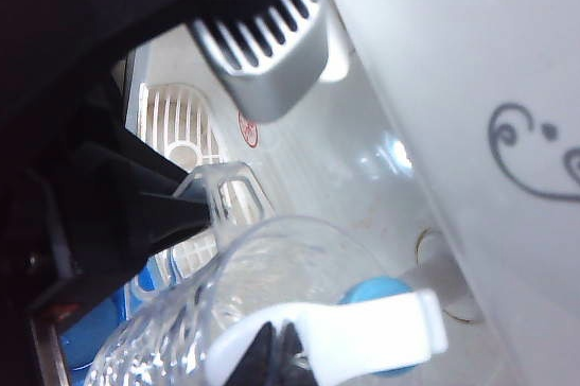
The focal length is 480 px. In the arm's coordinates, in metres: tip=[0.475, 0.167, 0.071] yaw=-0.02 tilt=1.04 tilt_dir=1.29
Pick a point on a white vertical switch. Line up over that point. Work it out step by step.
White vertical switch: pixel (344, 335)
Going straight down, the gripper lands at: (273, 335)
Error right in the image ≈ 0.013 m
Error up in the image ≈ 0.000 m
Image right, in the arm's axes = (cos(yaw), sin(yaw)) = (cos(-0.02), sin(-0.02)) = (1.000, -0.020)
Image up, in the arm's axes = (-sin(yaw), cos(yaw)) = (0.020, 1.000)
Move = error right · image right + error up · image up = 0.013 · (1.000, -0.020) + 0.000 · (0.020, 1.000) = (0.013, 0.000) m
New position = tip + move = (0.475, 0.167) + (0.013, 0.000) = (0.488, 0.167) m
Length of the move = √(0.013² + 0.000²) = 0.013 m
Lined up already (within 0.02 m)? 0.013 < 0.02, so yes
